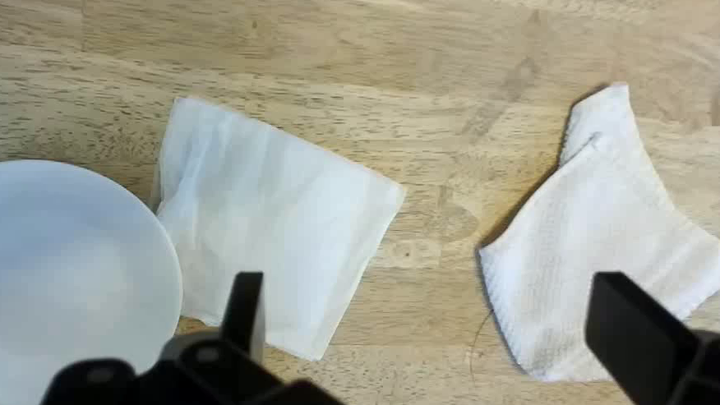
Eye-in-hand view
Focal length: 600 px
**camera to the white plate located at 32,277 distance pls
I need it in millimetres. No need to be exact. Tell me briefly.**
It's roughly 371mm from the lens.

**Tell me how far into the scene the napkin located at 278,219 sits, measured from the camera. I need it in millimetres. No need to be exact. Tell me briefly.**
The camera is 410mm from the napkin located at 278,219.

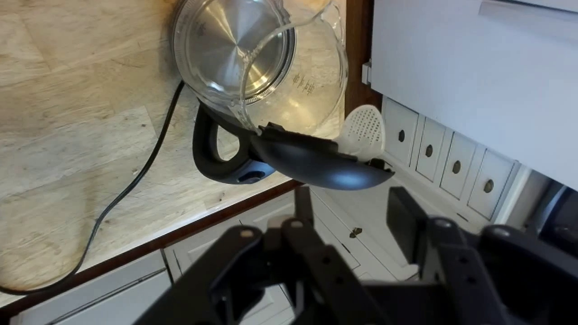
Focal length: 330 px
**camera to the spot at pixel 146,245 distance pls
I need it in millimetres. No need to be exact. Tell me briefly.**
It's roughly 1543mm from the lens.

**Tell me how far into the scene the spot at pixel 266,105 sits, measured from the camera. I need it in millimetres. No need to be exact. Tell me briefly.**
The camera is 305mm from the spot at pixel 266,105.

